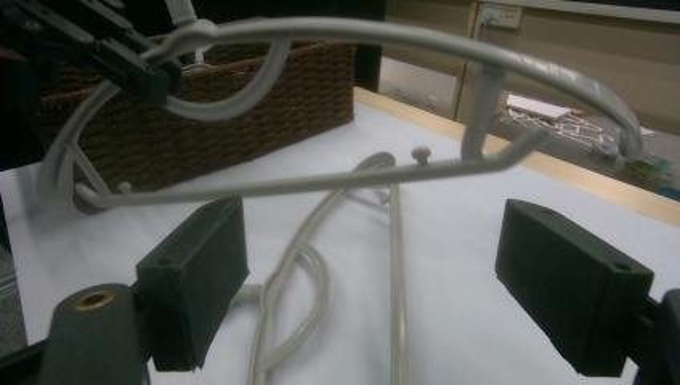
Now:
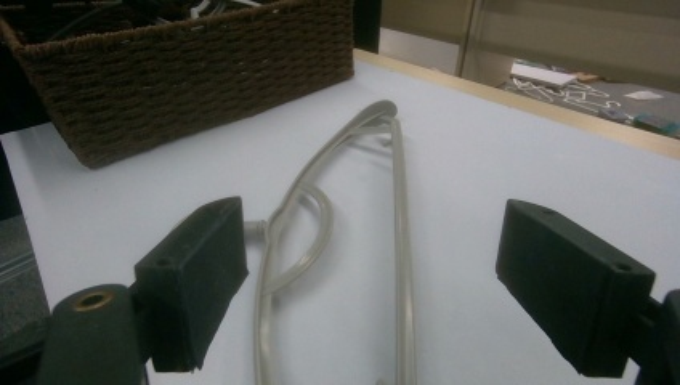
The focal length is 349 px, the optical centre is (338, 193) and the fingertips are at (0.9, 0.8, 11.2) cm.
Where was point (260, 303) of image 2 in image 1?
[253, 380]
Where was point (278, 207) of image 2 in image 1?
[274, 270]
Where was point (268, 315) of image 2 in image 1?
out of view
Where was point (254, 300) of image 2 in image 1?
[247, 376]
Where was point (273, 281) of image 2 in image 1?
[267, 355]
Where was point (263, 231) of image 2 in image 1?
[259, 297]
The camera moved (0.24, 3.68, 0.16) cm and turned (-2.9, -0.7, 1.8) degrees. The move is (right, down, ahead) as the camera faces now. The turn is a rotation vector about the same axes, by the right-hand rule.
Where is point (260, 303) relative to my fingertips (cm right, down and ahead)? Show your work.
In image 1: (253, 380)
Lens distortion: small
With the camera's turn undone = (253, 380) rotated by (2.9, 0.7, -1.8) degrees = (265, 360)
Parallax in y = 360 - 303 = 57 px
Pixels from centre = 360 - 193 = 167 px
Depth = (focal length · move down - pixels from centre · move ahead) / parallax = (349 · 3.68 - 167 · 0.16) / 57 = (1284.32 - 26.72) / 57 = 1257.6 / 57 = 22.1 cm
Right of the camera = (x - centre x) · depth / focal length = (260 - 338) · 22.1 / 349 = -4.9 cm
Down from the camera = (y - centre y) · depth / focal length = (303 - 193) · 22.1 / 349 = 7.0 cm
From the fingertips = (right, down, depth) - fingertips = (-4.9, 7.0, 22.1) - (0.9, 0.8, 11.2) = (-5.8, 6.2, 10.9) cm
Between the fingers? no
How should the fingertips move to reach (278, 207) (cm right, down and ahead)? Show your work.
In image 1: (274, 270)
Lens distortion: small
With the camera's turn undone = (274, 270) rotated by (2.9, 0.7, -1.8) degrees = (281, 253)
Parallax in y = 253 - 207 = 46 px
Pixels from centre = 253 - 193 = 60 px
Depth = (focal length · move down - pixels from centre · move ahead) / parallax = (349 · 3.68 - 60 · 0.16) / 46 = (1284.32 - 9.6) / 46 = 1274.72 / 46 = 27.7 cm
Right of the camera = (x - centre x) · depth / focal length = (278 - 338) · 27.7 / 349 = -4.8 cm
Down from the camera = (y - centre y) · depth / focal length = (207 - 193) · 27.7 / 349 = 1.1 cm
From the fingertips = (right, down, depth) - fingertips = (-4.8, 1.1, 27.7) - (0.9, 0.8, 11.2) = (-5.7, 0.3, 16.5) cm
Between the fingers? no
